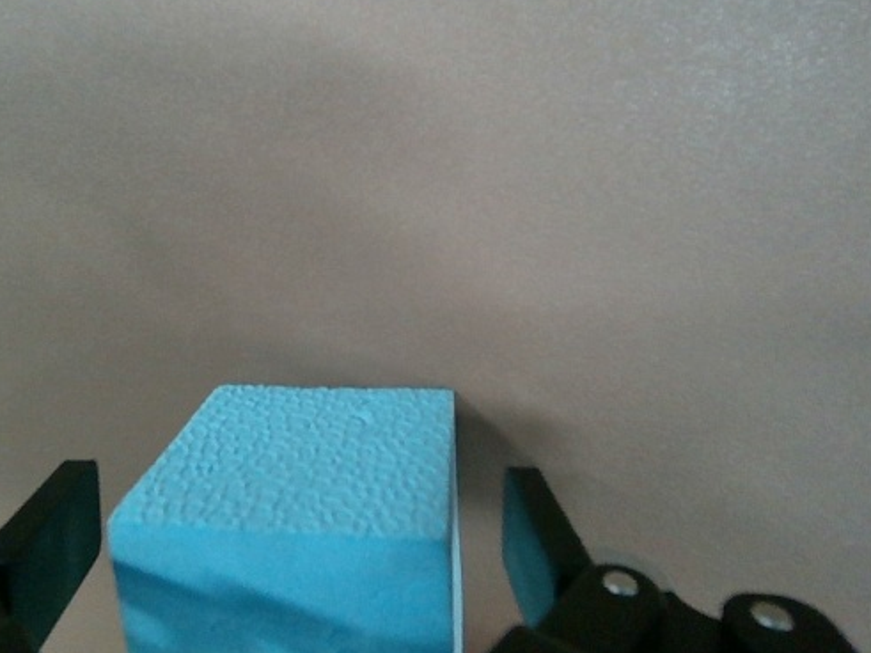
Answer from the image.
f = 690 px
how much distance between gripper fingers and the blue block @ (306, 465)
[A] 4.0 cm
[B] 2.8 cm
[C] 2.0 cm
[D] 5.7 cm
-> A
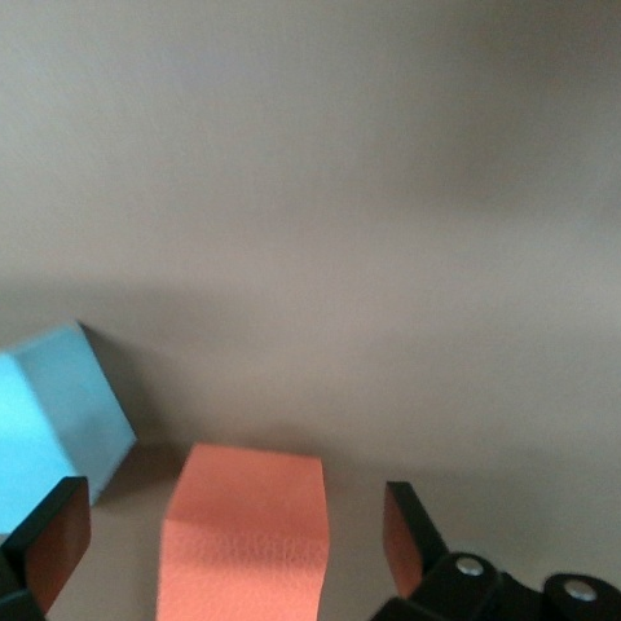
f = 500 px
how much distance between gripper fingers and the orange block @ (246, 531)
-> 1.3 cm
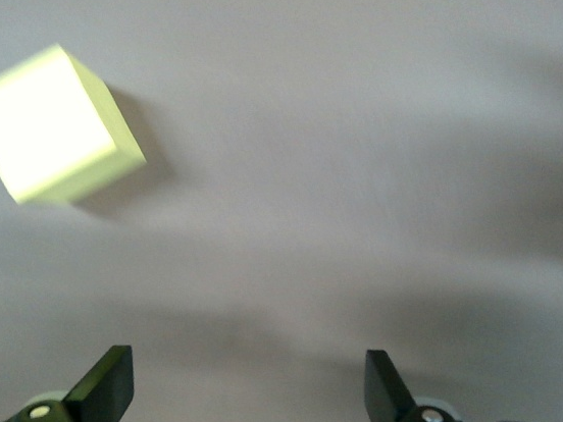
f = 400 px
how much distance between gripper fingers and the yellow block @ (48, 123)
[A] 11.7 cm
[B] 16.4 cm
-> B
